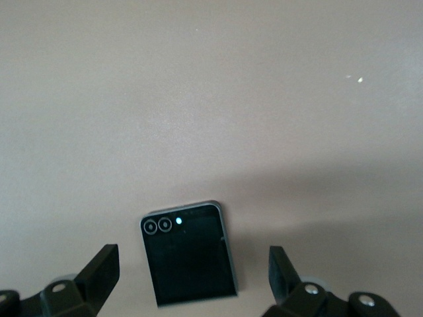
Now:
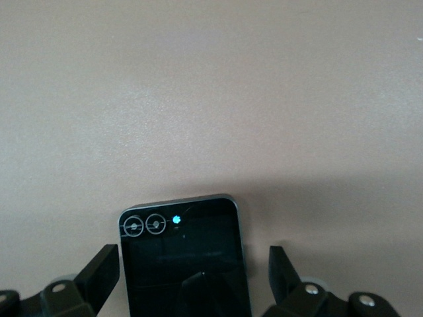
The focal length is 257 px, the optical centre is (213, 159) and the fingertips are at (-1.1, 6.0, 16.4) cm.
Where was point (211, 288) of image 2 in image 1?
[207, 267]
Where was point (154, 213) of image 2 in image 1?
[163, 217]
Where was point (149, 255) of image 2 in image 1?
[162, 246]
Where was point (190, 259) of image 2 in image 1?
[190, 247]
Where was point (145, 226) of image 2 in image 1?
[158, 226]
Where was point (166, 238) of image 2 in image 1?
[173, 234]
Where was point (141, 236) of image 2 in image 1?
[156, 233]
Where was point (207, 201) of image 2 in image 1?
[198, 207]
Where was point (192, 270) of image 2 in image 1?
[193, 255]
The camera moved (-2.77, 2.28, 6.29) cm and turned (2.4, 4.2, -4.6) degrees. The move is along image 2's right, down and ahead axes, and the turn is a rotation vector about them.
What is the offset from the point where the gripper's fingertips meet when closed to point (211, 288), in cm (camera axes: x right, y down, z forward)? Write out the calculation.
In image 1: (207, 267)
Lens distortion: small
Corrected for the turn = (207, 267) rotated by (-2.4, -4.2, 4.6) degrees = (178, 279)
Shift in x = 178 - 211 = -33 px
Pixels from centre = 178 - 213 = -35 px
Depth = (focal length · move right - pixels from centre · move ahead) / shift = (257 · (-2.77) - (-35) · 6.29) / (-33) = (-711.89 - (-220.15)) / (-33) = -491.74 / (-33) = 14.9 cm
Right of the camera = (x - centre x) · depth / focal length = (211 - 213) · 14.9 / 257 = -0.1 cm
Down from the camera = (y - centre y) · depth / focal length = (288 - 159) · 14.9 / 257 = 7.5 cm
From the fingertips = (right, down, depth) - fingertips = (-0.1, 7.5, 14.9) - (-1.1, 6.0, 16.4) = (1.0, 1.5, -1.5) cm
Between the fingers? maybe
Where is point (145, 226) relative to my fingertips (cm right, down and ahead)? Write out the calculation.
In image 1: (158, 226)
Lens distortion: small, but there's too little parallax to triangulate reliably
Depth ≈ 15.9 cm
Right of the camera = (x - centre x) · depth / focal length = (145 - 213) · 15.9 / 257 = -4.2 cm
Down from the camera = (y - centre y) · depth / focal length = (226 - 159) · 15.9 / 257 = 4.1 cm
From the fingertips = (right, down, depth) - fingertips = (-4.2, 4.1, 15.9) - (-1.1, 6.0, 16.4) = (-3.1, -1.9, -0.5) cm
Between the fingers? no
